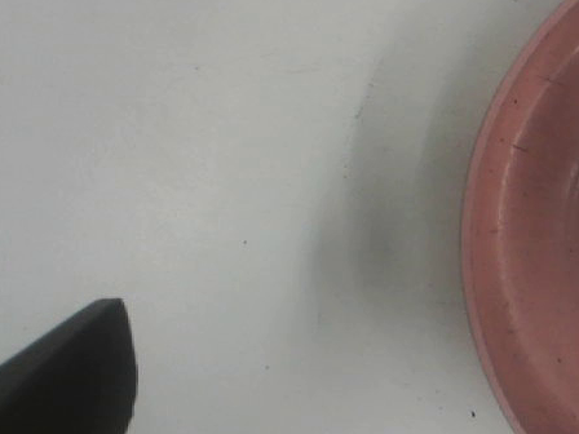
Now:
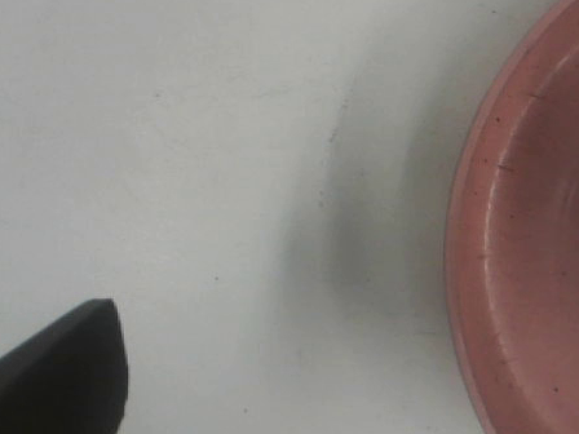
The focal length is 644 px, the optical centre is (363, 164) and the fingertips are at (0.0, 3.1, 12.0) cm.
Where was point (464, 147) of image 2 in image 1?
[482, 126]
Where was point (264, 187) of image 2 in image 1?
[292, 159]
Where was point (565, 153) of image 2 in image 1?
[577, 136]
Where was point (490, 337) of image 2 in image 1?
[500, 308]
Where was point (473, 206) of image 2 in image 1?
[488, 182]
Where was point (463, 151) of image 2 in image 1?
[481, 130]
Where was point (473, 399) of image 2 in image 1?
[483, 363]
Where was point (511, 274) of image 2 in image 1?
[521, 248]
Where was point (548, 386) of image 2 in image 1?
[552, 357]
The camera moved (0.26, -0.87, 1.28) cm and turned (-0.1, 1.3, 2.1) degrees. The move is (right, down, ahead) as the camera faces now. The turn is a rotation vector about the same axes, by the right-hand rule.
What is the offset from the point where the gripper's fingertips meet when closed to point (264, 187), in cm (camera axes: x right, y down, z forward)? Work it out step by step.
In image 1: (292, 159)
Lens distortion: small
With the camera's turn undone = (292, 159) rotated by (0.1, -1.3, -2.1) degrees = (277, 161)
Parallax in y = 161 - 187 = -26 px
Pixels from centre = 161 - 164 = -3 px
Depth = (focal length * move down - pixels from centre * move ahead) / parallax = (644 * (-0.87) - (-3) * 1.28) / (-26) = (-560.28 - (-3.84)) / (-26) = -556.44 / (-26) = 21.4 cm
Right of the camera = (x - centre x) * depth / focal length = (264 - 363) * 21.4 / 644 = -3.3 cm
Down from the camera = (y - centre y) * depth / focal length = (187 - 164) * 21.4 / 644 = 0.8 cm
From the fingertips = (right, down, depth) - fingertips = (-3.3, 0.8, 21.4) - (0.0, 3.1, 12.0) = (-3.3, -2.3, 9.4) cm
Would closing now pinch that exact spot? no
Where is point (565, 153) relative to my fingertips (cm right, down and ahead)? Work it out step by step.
In image 1: (577, 136)
Lens distortion: small
With the camera's turn undone = (577, 136) rotated by (0.1, -1.3, -2.1) degrees = (560, 128)
Parallax in y = 128 - 153 = -25 px
Pixels from centre = 128 - 164 = -36 px
Depth = (focal length * move down - pixels from centre * move ahead) / parallax = (644 * (-0.87) - (-36) * 1.28) / (-25) = (-560.28 - (-46.08)) / (-25) = -514.2 / (-25) = 20.6 cm
Right of the camera = (x - centre x) * depth / focal length = (565 - 363) * 20.6 / 644 = 6.5 cm
Down from the camera = (y - centre y) * depth / focal length = (153 - 164) * 20.6 / 644 = -0.4 cm
From the fingertips = (right, down, depth) - fingertips = (6.5, -0.4, 20.6) - (0.0, 3.1, 12.0) = (6.5, -3.5, 8.6) cm
Would closing now pinch that exact spot? no
